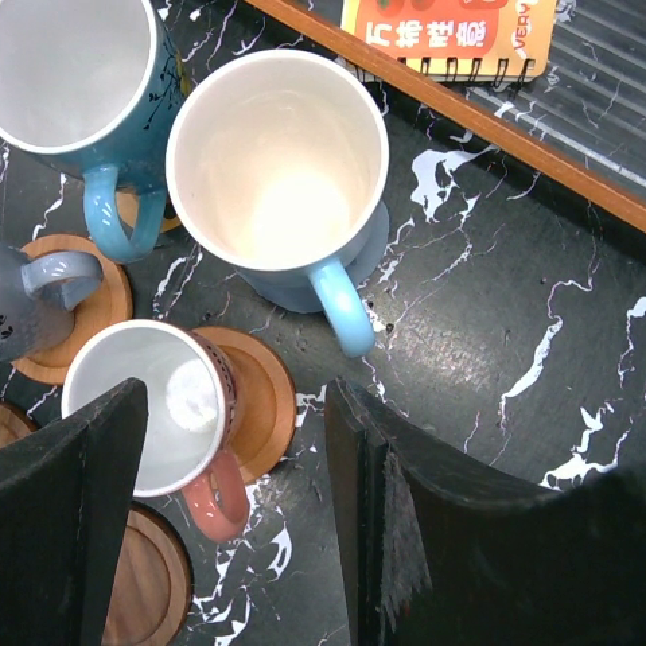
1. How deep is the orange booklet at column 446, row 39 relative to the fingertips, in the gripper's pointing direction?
About 20.5 cm
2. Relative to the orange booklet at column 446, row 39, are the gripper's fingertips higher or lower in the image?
Lower
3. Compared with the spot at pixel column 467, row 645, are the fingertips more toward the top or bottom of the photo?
Top
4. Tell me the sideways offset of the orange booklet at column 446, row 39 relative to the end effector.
Right by 10.7 cm
